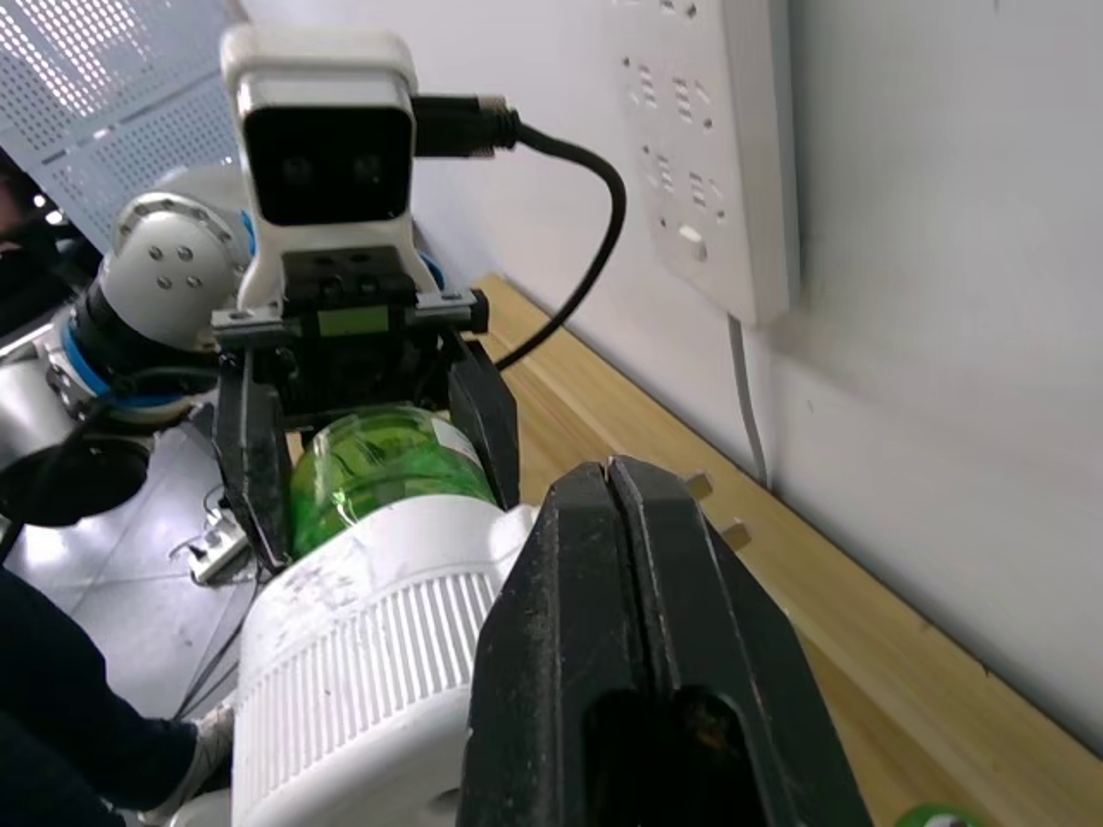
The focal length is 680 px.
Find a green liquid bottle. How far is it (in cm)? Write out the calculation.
Position in the image: (350, 472)
Edge pixels: (291, 496), (469, 443)
Apparent size = √((469 - 291)² + (496 - 443)²) = 186 px
True size ≈ 4.2 cm
Depth = focal length × true size / apparent size = 680 × 4.2 / 186 = 15.4 cm
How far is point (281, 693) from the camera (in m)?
0.090
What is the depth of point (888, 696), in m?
0.356
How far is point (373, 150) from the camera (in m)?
0.169
